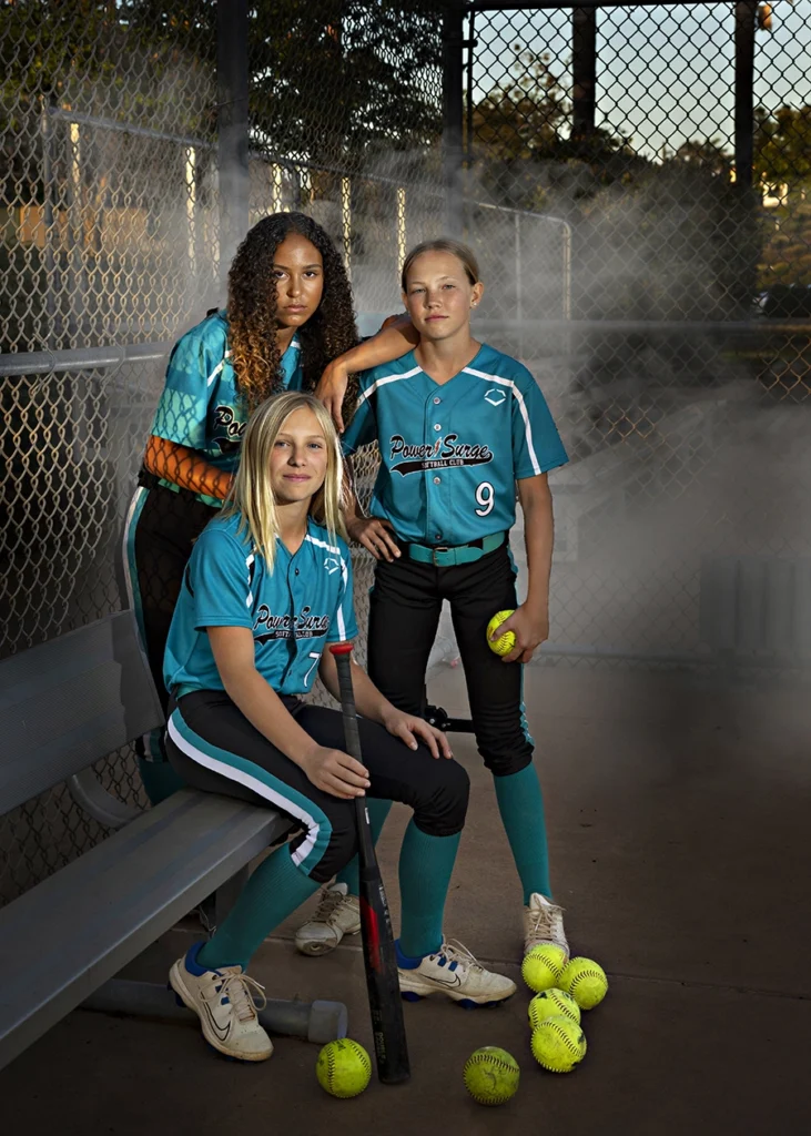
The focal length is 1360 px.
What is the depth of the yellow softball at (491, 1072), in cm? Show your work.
Opposite edges: (491, 1046), (491, 1106)
Physical size ≈ 12.1 cm
Apparent size = 1106 − 1046 = 60 px
Distance = focal length × physical size / apparent size = 1360 × 12.1 / 60 = 274.3 cm
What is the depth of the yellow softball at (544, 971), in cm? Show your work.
Opposite edges: (543, 943), (543, 991)
Physical size ≈ 11.4 cm
Apparent size = 991 − 943 = 48 px
Distance = focal length × physical size / apparent size = 1360 × 11.4 / 48 = 323.0 cm
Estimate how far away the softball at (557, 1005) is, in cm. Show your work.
Opposite edges: (527, 1009), (580, 1009)
Physical size ≈ 11.5 cm
Apparent size = 580 − 527 = 53 px
Distance = focal length × physical size / apparent size = 1360 × 11.5 / 53 = 295.1 cm
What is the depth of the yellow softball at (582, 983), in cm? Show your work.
Opposite edges: (565, 964), (603, 999)
Physical size ≈ 12.1 cm
Apparent size = √((603 − 565)² + (999 − 964)²) = 52 px
Distance = focal length × physical size / apparent size = 1360 × 12.1 / 52 = 316.5 cm
